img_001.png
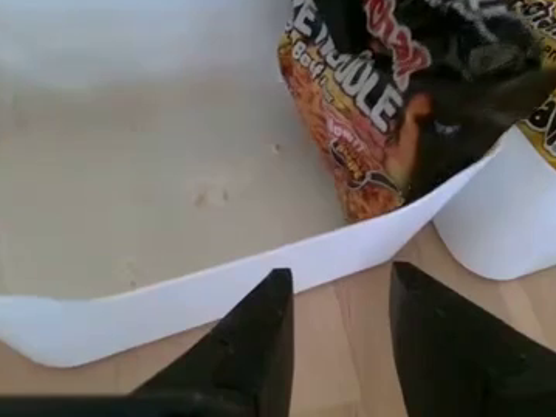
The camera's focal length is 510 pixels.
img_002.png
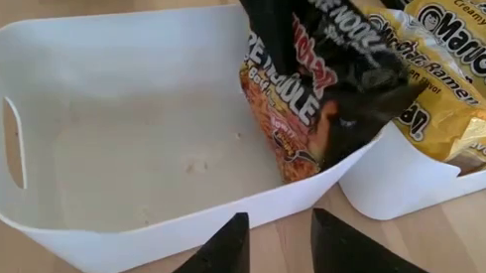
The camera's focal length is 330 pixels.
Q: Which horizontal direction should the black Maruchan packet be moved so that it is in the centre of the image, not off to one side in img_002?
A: left
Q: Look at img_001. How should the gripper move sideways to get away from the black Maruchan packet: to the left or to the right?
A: left
